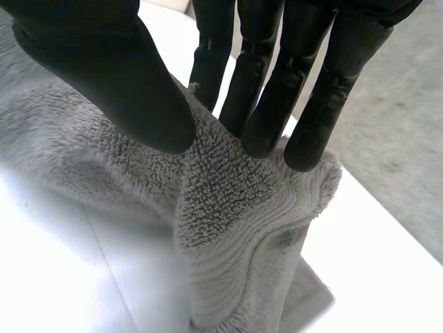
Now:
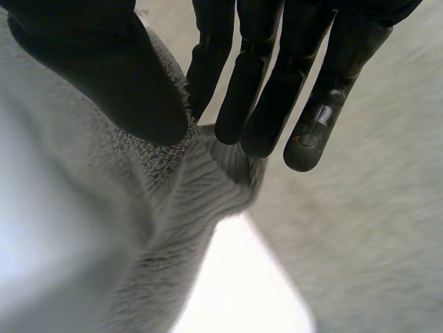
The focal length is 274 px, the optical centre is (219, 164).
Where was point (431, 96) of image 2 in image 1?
out of view
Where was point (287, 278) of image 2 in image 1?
out of view
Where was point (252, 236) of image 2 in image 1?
[426, 264]
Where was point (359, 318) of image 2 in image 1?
out of view
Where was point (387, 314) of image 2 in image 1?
out of view
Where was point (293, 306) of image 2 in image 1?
out of view
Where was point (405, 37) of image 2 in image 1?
out of view
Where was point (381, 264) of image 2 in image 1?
out of view
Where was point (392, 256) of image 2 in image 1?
out of view
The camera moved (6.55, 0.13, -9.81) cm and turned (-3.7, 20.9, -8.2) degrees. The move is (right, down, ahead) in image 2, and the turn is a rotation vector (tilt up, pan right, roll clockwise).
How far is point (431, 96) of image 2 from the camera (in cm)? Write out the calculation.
In image 1: out of view, so can't triangulate
Depth ≈ 54.1 cm
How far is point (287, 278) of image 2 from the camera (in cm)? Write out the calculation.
In image 1: out of view, so can't triangulate
Depth ≈ 70.9 cm
